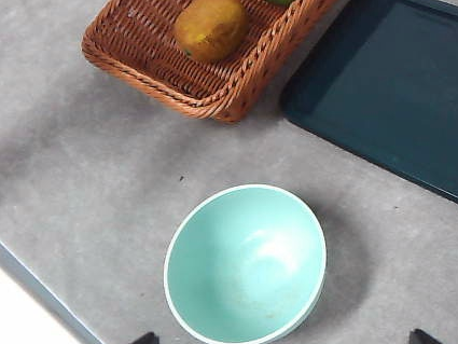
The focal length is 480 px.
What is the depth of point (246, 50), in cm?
48.1
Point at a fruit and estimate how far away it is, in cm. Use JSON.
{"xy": [211, 27], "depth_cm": 44.8}
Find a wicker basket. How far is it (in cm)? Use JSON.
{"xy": [129, 40], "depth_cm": 49.8}
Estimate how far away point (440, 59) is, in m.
0.419
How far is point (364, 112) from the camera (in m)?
0.419
